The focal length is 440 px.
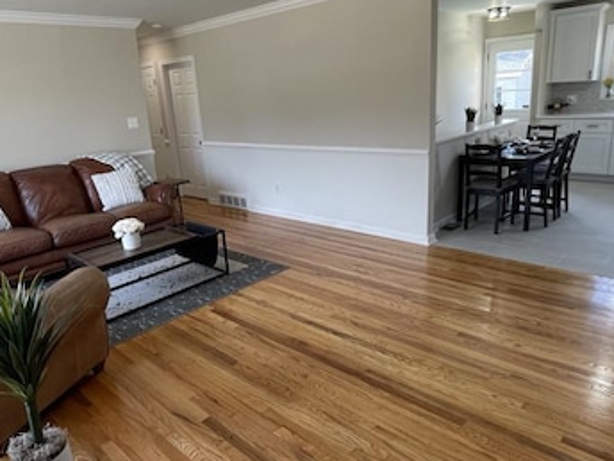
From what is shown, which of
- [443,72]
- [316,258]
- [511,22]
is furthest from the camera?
[511,22]

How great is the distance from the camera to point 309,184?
515 centimetres

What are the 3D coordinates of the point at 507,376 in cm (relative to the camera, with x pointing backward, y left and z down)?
(-237, -103, 75)

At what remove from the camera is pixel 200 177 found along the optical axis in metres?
6.54

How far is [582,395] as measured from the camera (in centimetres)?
221

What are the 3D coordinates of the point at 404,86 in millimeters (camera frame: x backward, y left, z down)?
(-4086, -893, -1348)

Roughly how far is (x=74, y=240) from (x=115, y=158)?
134cm

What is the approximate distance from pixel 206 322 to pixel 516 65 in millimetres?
6673

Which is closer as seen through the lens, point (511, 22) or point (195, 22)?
point (195, 22)

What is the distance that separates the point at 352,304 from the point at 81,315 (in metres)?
1.77

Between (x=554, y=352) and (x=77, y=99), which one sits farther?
(x=77, y=99)

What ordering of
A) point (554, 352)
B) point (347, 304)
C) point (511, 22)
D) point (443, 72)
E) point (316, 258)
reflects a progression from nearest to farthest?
1. point (554, 352)
2. point (347, 304)
3. point (316, 258)
4. point (443, 72)
5. point (511, 22)

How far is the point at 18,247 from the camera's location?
11.1 ft

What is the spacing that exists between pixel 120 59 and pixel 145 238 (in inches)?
106

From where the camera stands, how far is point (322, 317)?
3019 millimetres

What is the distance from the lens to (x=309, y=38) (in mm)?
4609

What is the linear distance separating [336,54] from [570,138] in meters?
2.66

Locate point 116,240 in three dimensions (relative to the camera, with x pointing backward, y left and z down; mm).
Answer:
(-3623, 1603, 74)

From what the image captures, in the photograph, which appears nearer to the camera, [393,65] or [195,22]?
[393,65]

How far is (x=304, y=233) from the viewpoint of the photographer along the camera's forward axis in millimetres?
4826

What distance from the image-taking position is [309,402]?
7.26 feet

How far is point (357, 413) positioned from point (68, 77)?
4.51 m

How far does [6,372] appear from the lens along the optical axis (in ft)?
5.09
